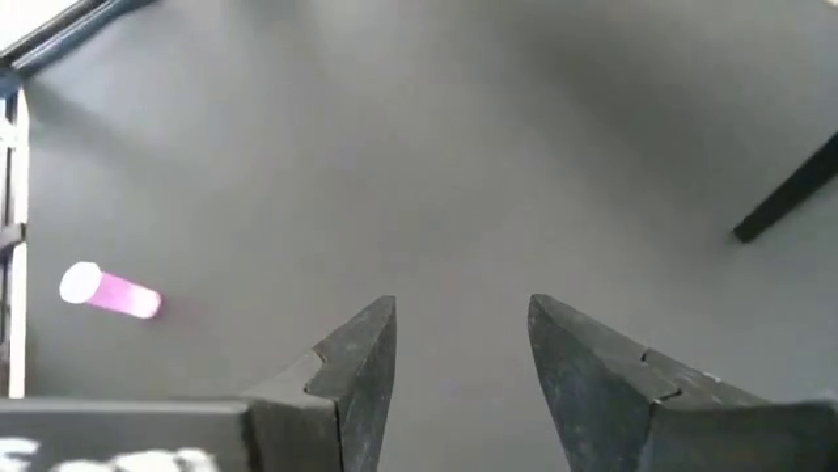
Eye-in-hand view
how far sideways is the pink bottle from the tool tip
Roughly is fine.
Left by 235 millimetres.
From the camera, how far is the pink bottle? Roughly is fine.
About 289 millimetres.
